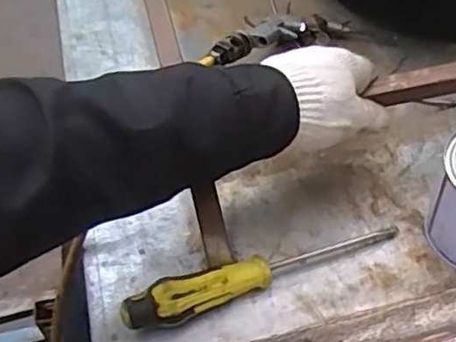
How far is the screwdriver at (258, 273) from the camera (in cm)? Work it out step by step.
Edges: (121, 304), (396, 234)
Real size across the view ≈ 22.4 cm
Size in pixels = √((396 - 121)² + (304 - 234)²) = 284 px
Focal length ≈ 630 px
Distance = focal length × real size / size in pixels = 630 × 22.4 / 284 = 49.7 cm
